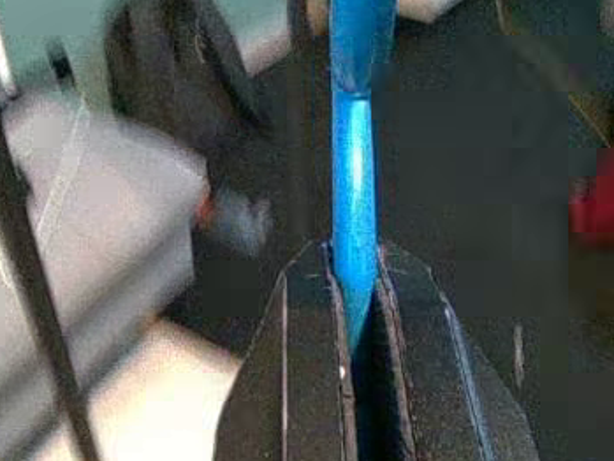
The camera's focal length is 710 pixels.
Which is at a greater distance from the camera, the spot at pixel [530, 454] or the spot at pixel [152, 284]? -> spot at pixel [152, 284]
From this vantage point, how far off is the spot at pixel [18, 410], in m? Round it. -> 0.87
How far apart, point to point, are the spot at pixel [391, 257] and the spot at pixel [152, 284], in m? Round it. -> 0.96
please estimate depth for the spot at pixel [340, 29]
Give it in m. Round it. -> 0.09
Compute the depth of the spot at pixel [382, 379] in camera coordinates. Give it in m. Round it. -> 0.08
